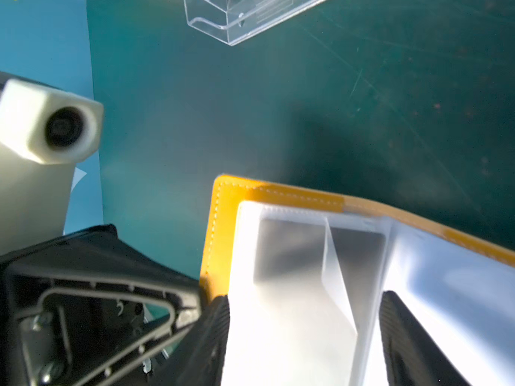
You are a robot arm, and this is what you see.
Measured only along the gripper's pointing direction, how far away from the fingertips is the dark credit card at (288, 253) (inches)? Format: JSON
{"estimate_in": 0.6}
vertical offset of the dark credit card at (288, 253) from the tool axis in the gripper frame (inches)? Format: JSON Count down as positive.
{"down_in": -0.4}
